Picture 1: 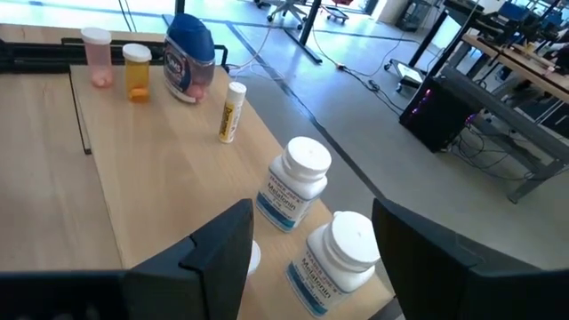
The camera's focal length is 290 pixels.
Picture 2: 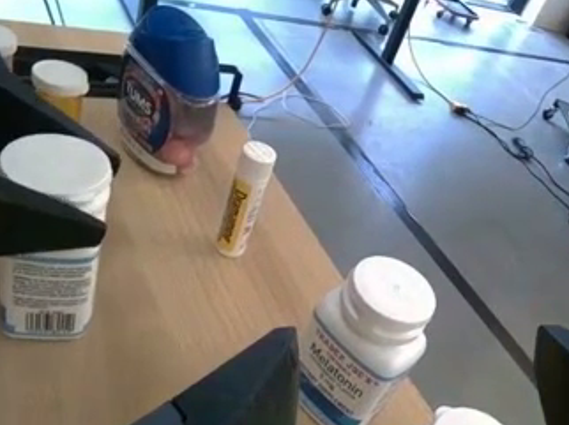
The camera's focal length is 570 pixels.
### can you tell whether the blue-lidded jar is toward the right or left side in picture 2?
left

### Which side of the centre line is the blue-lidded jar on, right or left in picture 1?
left

